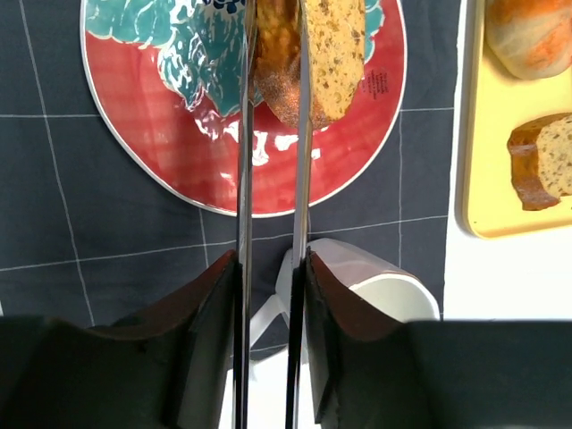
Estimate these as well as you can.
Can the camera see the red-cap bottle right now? Nope.
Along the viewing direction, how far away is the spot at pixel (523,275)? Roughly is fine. 39 cm.
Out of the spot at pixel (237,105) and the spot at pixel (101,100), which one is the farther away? The spot at pixel (237,105).
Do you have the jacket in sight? Nope.
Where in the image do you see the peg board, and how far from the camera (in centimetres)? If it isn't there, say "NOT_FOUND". NOT_FOUND
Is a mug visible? Yep.
